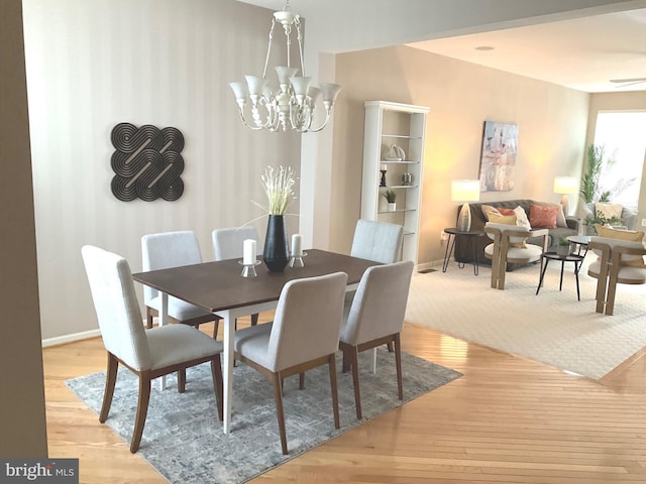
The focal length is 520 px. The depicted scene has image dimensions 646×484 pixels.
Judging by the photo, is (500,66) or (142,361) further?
(500,66)

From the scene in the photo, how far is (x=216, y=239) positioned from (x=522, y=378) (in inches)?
93.6

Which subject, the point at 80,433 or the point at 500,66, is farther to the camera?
the point at 500,66

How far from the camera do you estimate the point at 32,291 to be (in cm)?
90

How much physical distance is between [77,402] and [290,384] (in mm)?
1259

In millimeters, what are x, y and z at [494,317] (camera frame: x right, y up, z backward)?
(1631, -717, -4910)

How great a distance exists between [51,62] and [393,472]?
335cm

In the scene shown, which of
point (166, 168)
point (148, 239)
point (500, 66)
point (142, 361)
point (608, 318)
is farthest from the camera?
point (500, 66)

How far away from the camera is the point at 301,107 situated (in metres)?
3.04

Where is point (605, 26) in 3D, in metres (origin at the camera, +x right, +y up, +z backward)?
(2.69, 2.05, -4.90)

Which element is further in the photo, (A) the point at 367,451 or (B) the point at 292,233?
(B) the point at 292,233

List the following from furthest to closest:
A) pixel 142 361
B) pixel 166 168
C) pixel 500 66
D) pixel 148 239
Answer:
1. pixel 500 66
2. pixel 166 168
3. pixel 148 239
4. pixel 142 361

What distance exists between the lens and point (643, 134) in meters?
9.19

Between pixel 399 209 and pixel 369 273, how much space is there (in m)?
3.73

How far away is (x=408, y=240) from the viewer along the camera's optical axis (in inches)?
253

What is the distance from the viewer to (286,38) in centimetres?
487

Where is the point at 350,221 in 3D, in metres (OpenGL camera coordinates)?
(0.32, 0.24, -5.91)

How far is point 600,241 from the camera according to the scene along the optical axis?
17.0 ft

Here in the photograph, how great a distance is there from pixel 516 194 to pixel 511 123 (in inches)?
46.1

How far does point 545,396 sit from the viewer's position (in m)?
3.29

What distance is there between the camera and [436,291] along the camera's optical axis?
5770mm

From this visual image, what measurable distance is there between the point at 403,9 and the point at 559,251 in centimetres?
317

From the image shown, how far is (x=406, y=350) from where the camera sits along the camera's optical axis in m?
3.99
